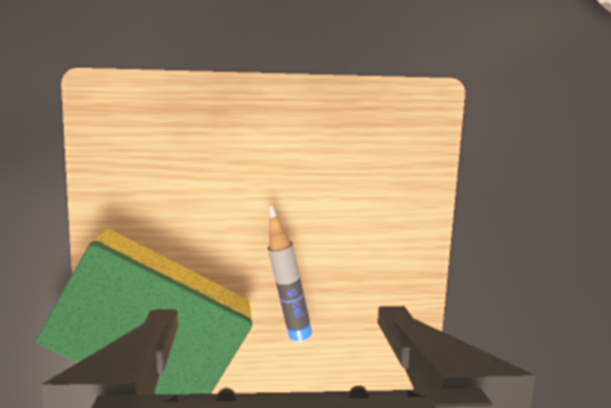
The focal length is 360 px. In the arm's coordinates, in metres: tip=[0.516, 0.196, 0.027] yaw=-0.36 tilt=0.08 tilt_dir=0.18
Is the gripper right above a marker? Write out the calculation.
Marker: at (288, 281)
Spot straight below the gripper: (256, 229)
Error right in the image: about 0.019 m
Error up in the image: about -0.031 m
Image right, in the arm's axes = (cos(yaw), sin(yaw)) = (cos(-0.36), sin(-0.36)) = (0.936, -0.352)
Image up, in the arm's axes = (-sin(yaw), cos(yaw)) = (0.352, 0.936)
Move = error right * image right + error up * image up = 0.019 * (0.936, -0.352) + (-0.031) * (0.352, 0.936) = (0.007, -0.036) m
New position = tip + move = (0.516, 0.196) + (0.007, -0.036) = (0.523, 0.160) m
Length of the move = sqrt(0.007^2 + (-0.036)^2) = 0.037 m
Lined up (within 0.02 m)? 0.037 >= 0.02, so no
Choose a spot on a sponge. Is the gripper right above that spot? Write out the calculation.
Sponge: at (125, 301)
Spot straight below the gripper: (256, 229)
Error right in the image: about -0.083 m
Error up in the image: about -0.033 m
Image right, in the arm's axes = (cos(yaw), sin(yaw)) = (cos(-0.36), sin(-0.36)) = (0.936, -0.352)
Image up, in the arm's axes = (-sin(yaw), cos(yaw)) = (0.352, 0.936)
Move = error right * image right + error up * image up = -0.083 * (0.936, -0.352) + (-0.033) * (0.352, 0.936) = (-0.089, -0.002) m
New position = tip + move = (0.516, 0.196) + (-0.089, -0.002) = (0.427, 0.194) m
Length of the move = sqrt((-0.089)^2 + (-0.002)^2) = 0.089 m
Lined up (within 0.02 m)? 0.089 >= 0.02, so no
